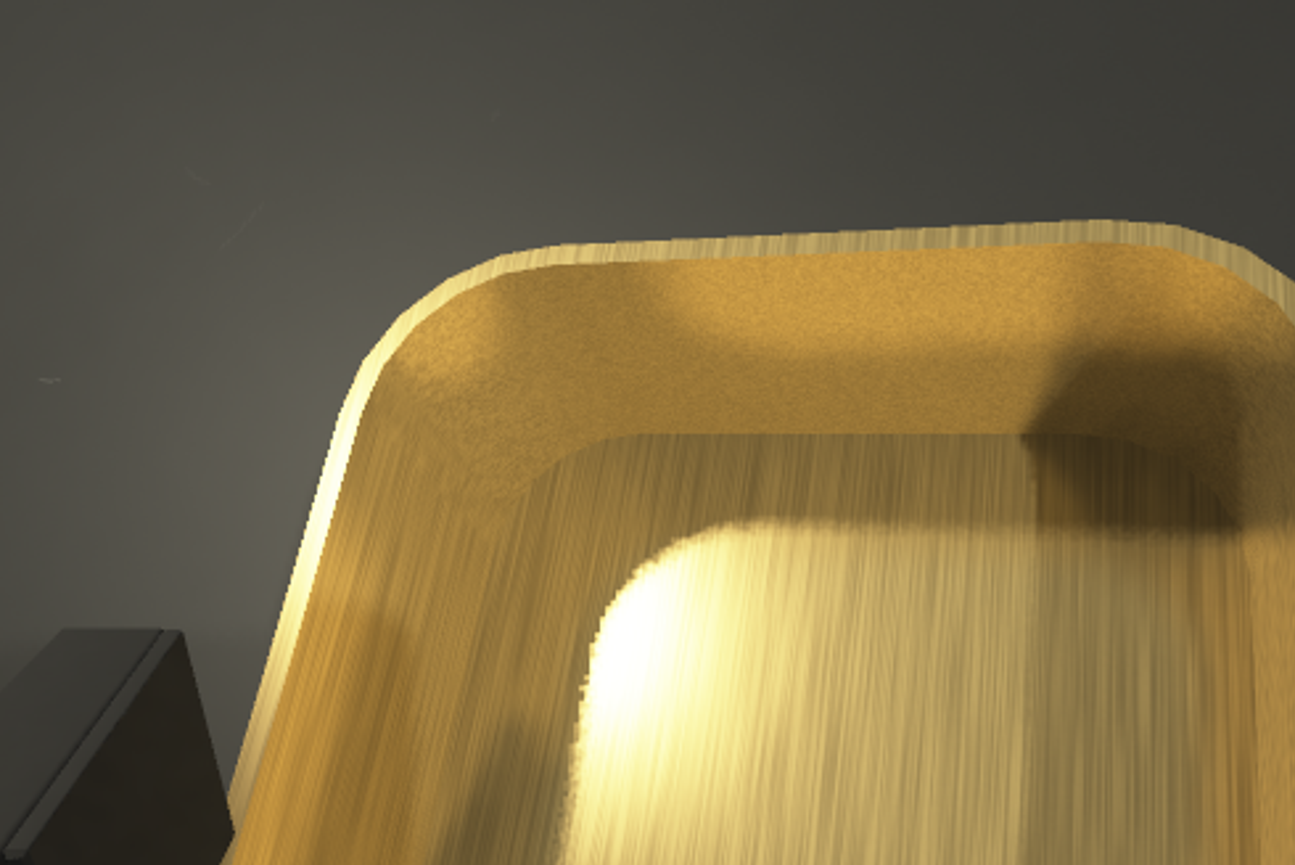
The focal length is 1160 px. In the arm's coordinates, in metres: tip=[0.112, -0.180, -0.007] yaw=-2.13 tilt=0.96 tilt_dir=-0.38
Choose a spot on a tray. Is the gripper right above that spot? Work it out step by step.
Tray: pixel (812, 800)
Spot straight below the gripper: (857, 826)
Gap right in the image ≈ -0.005 m
Gap up in the image ≈ 0.004 m
Image right, in the arm's axes = (cos(yaw), sin(yaw)) = (cos(-2.13), sin(-2.13)) = (-0.531, -0.848)
Image up, in the arm's axes = (-sin(yaw), cos(yaw)) = (0.848, -0.531)
Move = gap right * image right + gap up * image up = -0.005 * (-0.531, -0.848) + 0.004 * (0.848, -0.531) = (0.006, 0.002) m
Target = tip + move = (0.112, -0.180) + (0.006, 0.002) = (0.118, -0.178) m
Distance to move = sqrt(0.006^2 + 0.002^2) = 0.006 m
Lined up (within 0.02 m)? 0.006 < 0.02, so yes
